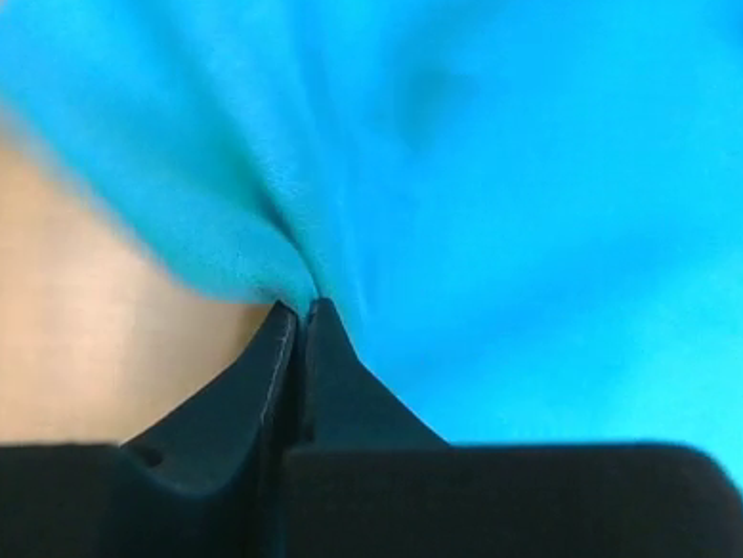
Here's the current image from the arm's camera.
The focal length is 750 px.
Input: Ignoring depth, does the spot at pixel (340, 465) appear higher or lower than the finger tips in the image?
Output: Lower
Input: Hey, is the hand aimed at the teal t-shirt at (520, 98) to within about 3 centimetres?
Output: No
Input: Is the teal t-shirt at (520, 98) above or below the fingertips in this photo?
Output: Above
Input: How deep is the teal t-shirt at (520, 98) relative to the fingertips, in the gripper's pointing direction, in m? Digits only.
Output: 0.056
